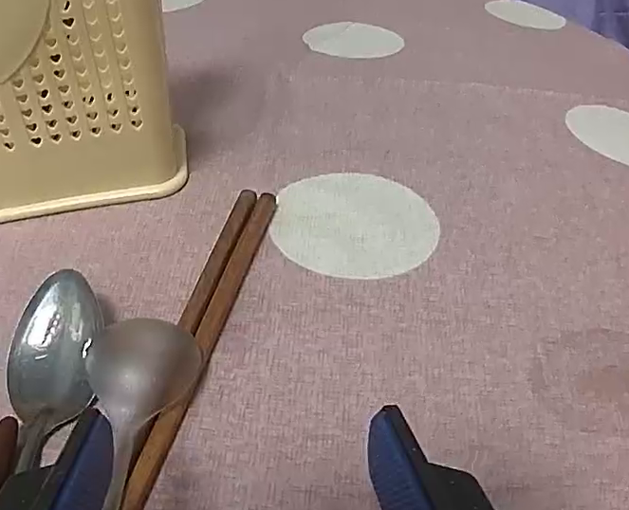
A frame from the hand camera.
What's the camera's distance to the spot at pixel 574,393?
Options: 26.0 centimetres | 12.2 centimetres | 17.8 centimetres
17.8 centimetres
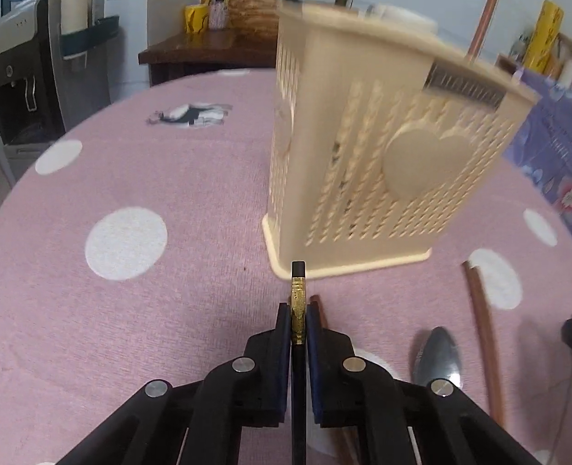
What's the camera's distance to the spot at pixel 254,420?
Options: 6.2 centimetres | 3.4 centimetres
6.2 centimetres
